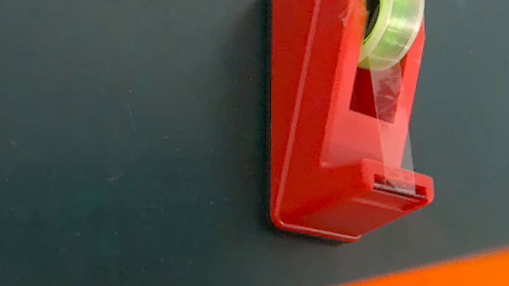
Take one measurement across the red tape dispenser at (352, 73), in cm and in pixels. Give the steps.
True size ≈ 7.6 cm
Opposite edges: (272, 73), (419, 74)
Size in pixels = √((419 − 272)² + (74 − 73)²) = 147 px
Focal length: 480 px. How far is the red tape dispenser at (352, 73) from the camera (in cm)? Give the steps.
Distance from the camera = focal length × true size ÷ size in pixels = 480 × 7.6 ÷ 147 = 24.8 cm
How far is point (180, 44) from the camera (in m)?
0.266
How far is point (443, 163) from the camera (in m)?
0.336
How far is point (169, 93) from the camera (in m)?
0.256
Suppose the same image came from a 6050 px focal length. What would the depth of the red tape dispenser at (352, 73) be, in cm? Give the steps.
Distance from the camera = focal length × true size ÷ size in pixels = 6050 × 7.6 ÷ 147 = 312.8 cm
